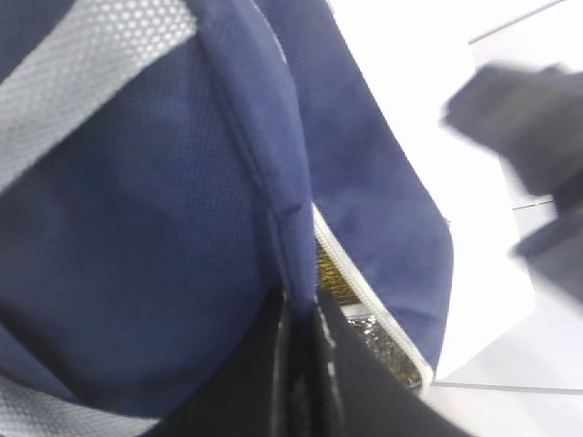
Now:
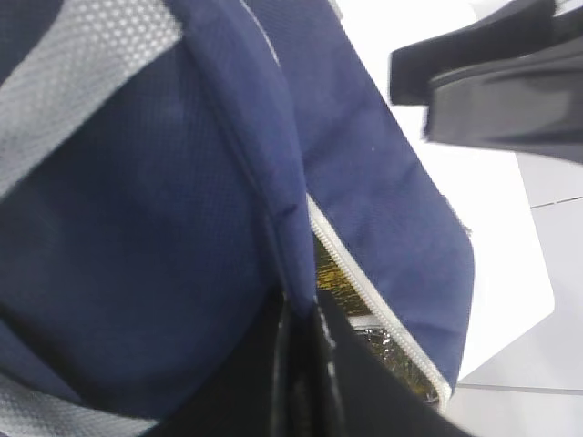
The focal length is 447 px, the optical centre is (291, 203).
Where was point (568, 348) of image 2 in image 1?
[549, 347]
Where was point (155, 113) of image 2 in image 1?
moved
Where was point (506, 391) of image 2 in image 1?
[488, 390]
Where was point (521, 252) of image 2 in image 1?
[503, 253]
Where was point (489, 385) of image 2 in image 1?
[472, 384]
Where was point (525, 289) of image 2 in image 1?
[506, 289]
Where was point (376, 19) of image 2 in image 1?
[362, 20]
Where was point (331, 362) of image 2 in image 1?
on the gripper
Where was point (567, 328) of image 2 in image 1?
[547, 327]
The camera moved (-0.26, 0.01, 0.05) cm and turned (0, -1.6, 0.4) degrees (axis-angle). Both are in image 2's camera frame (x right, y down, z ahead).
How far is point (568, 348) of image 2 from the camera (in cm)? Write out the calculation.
In image 1: (549, 347)
Lens distortion: small
Corrected for the turn = (549, 347) rotated by (0, 1.6, -0.4) degrees = (567, 348)
Parallax in x = 567 - 568 = -1 px, too small to triangulate
Depth by eye ~ 91.6 cm
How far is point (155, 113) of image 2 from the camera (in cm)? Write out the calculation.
In image 1: it moved, so can't triangulate
Depth by eye ~ 9.9 cm
